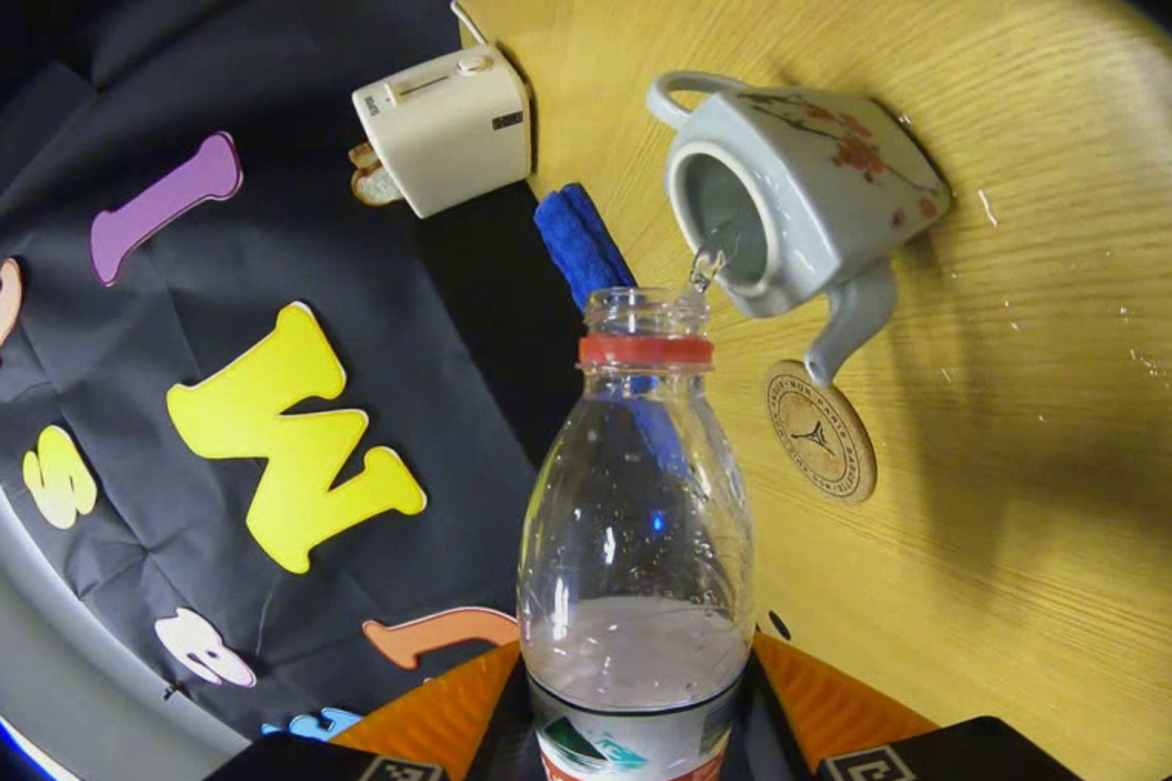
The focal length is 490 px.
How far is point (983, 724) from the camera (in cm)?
6.5
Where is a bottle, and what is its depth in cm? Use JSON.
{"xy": [637, 515], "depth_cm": 9.8}
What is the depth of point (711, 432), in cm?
10.7
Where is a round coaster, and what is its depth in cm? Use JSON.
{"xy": [815, 423], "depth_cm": 26.5}
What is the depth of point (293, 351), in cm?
53.3
